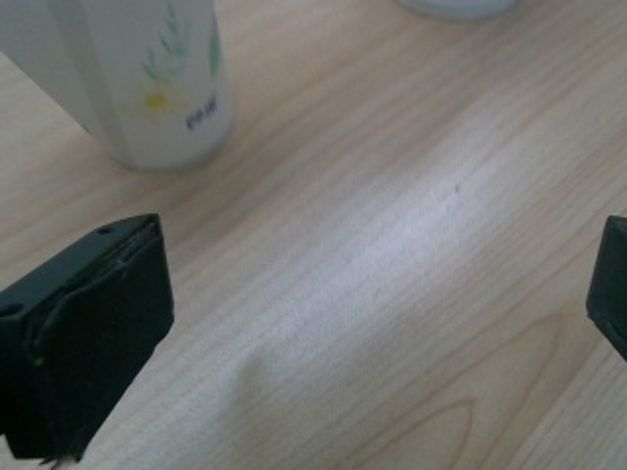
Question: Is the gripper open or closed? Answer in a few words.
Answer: It is open.

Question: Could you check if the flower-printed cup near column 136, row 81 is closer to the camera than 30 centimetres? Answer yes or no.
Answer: yes

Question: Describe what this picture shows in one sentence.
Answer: A close view of a light wood-grain surface between two black gripper fingers, with a white flower-printed cup at the upper left and part of another pale object at the top edge.

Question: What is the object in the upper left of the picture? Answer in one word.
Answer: Cup

